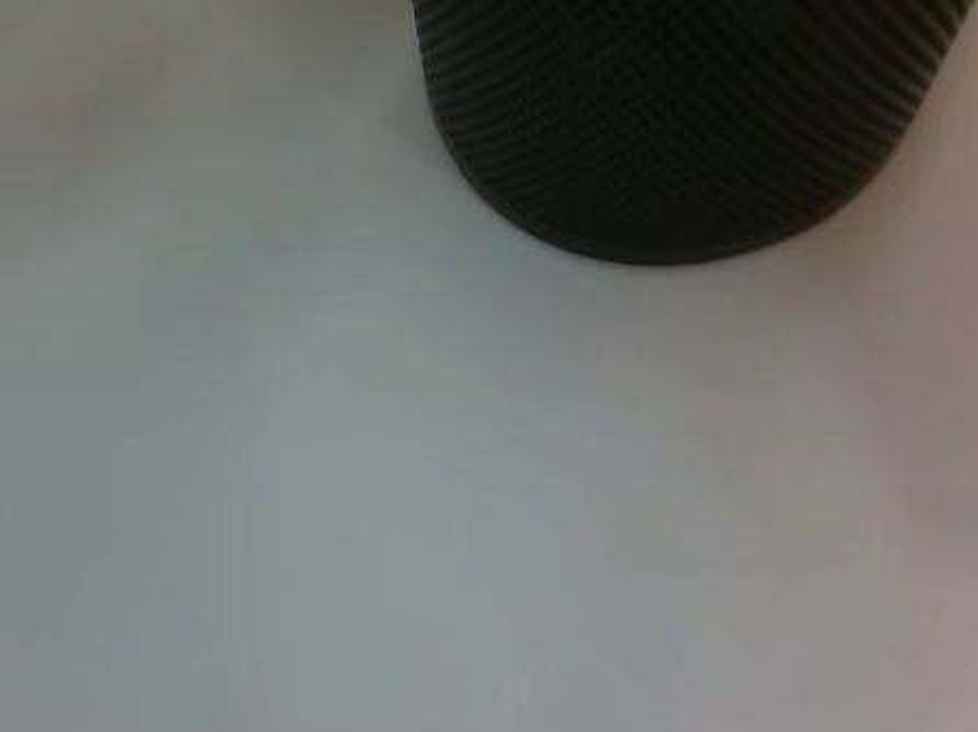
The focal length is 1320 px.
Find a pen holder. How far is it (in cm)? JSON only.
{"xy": [676, 95], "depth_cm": 16.7}
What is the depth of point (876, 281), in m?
0.20
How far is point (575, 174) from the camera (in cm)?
19.1
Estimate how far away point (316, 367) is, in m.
0.22
